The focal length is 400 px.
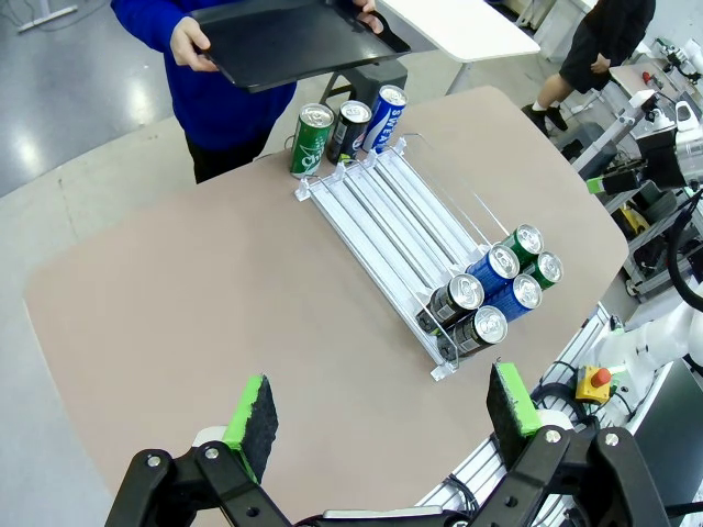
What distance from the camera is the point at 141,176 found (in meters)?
1.554

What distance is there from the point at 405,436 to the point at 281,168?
0.478 meters

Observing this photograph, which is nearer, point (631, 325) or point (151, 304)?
point (151, 304)

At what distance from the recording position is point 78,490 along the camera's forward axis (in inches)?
37.90

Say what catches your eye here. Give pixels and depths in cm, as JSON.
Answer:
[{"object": "red stop button", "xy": [598, 379], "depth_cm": 73.5}]

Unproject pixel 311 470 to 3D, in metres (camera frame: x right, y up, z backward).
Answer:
(-0.053, -0.268, -0.482)

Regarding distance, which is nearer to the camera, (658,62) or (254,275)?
(254,275)

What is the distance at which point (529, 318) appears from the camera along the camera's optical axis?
2.229ft

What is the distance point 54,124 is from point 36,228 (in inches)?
24.81

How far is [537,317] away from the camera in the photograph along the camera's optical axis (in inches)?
26.98

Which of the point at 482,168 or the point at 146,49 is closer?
the point at 482,168

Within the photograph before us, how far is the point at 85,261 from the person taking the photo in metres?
0.507

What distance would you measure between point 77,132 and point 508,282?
6.533 feet

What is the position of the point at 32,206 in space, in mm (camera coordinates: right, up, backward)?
(-1406, 273, -1338)

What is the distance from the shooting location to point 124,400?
0.451 meters

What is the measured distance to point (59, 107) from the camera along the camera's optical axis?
5.180 feet

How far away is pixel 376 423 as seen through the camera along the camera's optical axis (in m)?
0.532

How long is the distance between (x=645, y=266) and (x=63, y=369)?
9.216 ft
